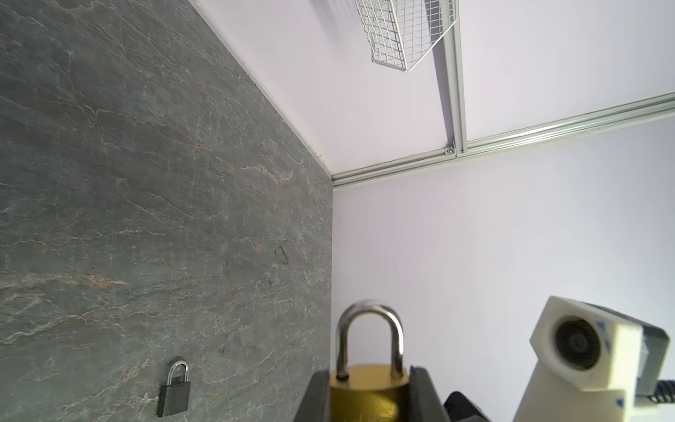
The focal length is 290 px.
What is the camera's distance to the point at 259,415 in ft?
1.52

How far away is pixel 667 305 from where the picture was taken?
1.747 feet

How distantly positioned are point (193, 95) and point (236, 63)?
0.15m

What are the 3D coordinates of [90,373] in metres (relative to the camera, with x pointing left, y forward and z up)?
(0.223, 0.285, -0.138)

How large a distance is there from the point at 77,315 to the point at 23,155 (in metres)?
0.14

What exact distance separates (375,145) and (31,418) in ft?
2.50

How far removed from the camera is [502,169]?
773 millimetres

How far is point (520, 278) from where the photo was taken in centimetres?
66.0

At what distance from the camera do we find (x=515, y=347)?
0.61 meters

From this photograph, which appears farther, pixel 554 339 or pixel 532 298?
pixel 532 298

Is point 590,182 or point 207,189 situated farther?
point 590,182

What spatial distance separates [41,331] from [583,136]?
3.383ft

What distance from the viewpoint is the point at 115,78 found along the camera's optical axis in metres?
0.36

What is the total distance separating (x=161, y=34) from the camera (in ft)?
1.40

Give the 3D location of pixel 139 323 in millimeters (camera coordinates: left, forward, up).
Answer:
(209, 331, -113)

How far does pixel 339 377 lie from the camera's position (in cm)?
8.5

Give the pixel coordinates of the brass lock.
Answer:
(369, 416)

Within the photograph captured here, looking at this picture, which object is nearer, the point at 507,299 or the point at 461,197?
the point at 507,299
